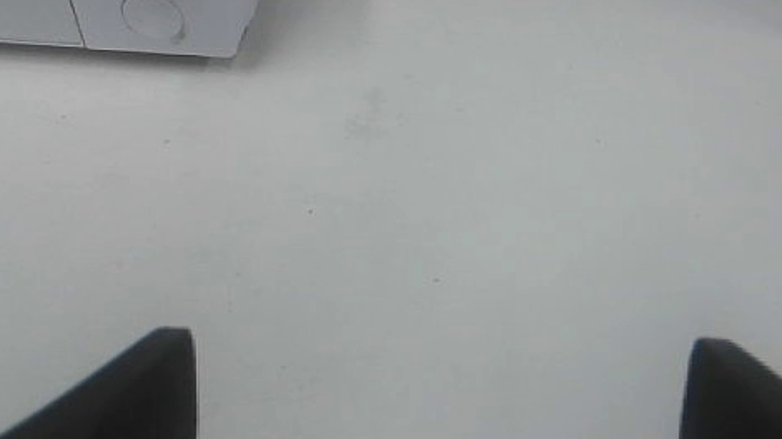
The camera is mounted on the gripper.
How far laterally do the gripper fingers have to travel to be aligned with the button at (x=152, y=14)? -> It's 0.168 m to the left.
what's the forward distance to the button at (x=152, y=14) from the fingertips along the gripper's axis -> Approximately 0.400 m.
